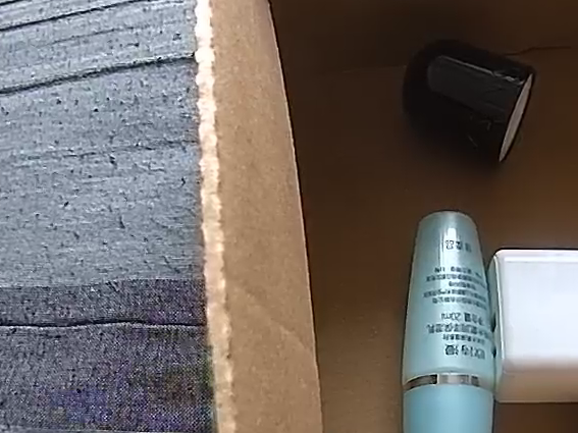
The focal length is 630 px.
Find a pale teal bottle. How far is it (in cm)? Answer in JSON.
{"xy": [450, 320], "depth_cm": 16.6}
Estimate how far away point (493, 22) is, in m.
0.22
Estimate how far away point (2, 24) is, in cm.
29.2
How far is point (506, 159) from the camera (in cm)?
21.3
